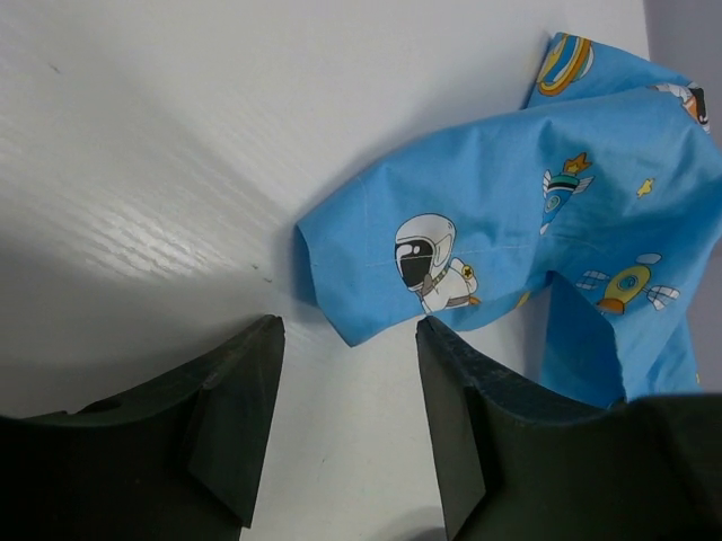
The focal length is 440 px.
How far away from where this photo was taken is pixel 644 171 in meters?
0.227

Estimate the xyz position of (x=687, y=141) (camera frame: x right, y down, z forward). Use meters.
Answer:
(0.169, -0.071, 0.228)

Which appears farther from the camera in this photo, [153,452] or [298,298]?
[298,298]

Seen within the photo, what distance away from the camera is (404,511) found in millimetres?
235

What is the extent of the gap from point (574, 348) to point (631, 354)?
0.038 meters

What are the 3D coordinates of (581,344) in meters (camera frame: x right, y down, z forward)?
(0.144, 0.045, 0.291)

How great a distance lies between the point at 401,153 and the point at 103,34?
0.105 meters

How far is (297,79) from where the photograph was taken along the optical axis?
0.486ft

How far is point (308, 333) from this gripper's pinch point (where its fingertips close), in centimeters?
2.3

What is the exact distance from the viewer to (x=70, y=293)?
10.5 centimetres

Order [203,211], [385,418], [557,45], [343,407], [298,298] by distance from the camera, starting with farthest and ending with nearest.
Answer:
[557,45] > [385,418] > [343,407] > [298,298] > [203,211]

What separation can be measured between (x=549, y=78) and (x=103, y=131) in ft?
0.800

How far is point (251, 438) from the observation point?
0.120m

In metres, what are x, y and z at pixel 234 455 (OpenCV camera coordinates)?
(-0.031, 0.043, 0.105)

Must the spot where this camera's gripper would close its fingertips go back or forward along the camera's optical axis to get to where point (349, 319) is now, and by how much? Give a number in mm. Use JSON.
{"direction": "forward", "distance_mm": 22}

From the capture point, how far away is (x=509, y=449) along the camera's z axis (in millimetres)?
61

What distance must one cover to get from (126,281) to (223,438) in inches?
1.97

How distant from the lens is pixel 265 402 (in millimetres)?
137

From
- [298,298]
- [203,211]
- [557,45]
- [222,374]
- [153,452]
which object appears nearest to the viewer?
[153,452]

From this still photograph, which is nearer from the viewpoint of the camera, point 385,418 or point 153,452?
point 153,452

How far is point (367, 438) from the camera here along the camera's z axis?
0.666 feet

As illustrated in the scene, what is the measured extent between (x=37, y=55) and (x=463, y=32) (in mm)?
190

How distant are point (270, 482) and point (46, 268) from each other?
0.346 ft

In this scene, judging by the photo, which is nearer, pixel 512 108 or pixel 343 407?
pixel 343 407

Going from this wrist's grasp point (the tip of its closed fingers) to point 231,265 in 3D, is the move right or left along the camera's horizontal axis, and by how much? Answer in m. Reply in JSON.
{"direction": "left", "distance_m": 0.036}

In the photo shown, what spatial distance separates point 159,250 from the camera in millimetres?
121

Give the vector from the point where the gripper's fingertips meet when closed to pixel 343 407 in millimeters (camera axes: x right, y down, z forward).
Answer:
(-3, 39, 38)
